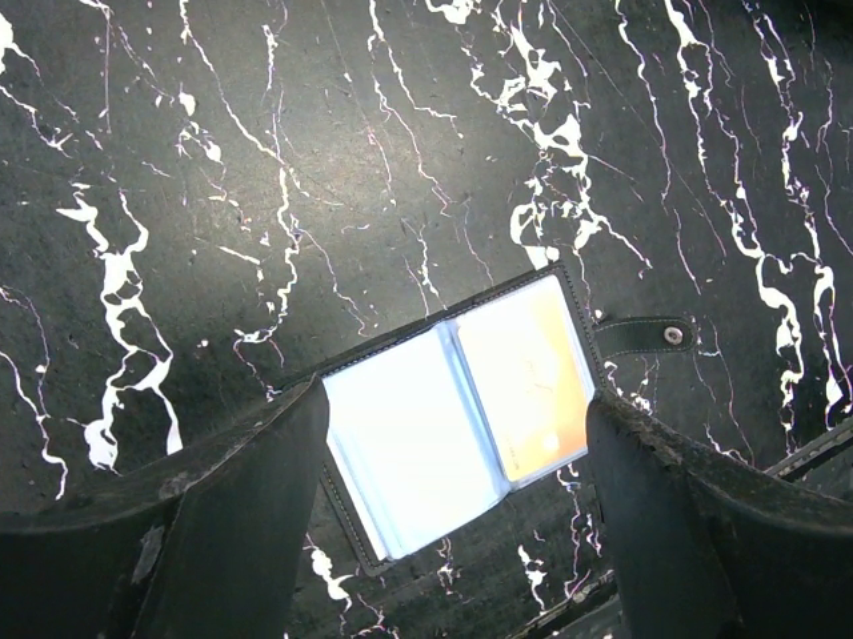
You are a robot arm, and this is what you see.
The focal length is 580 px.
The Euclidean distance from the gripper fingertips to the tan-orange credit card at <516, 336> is 14.3 centimeters.
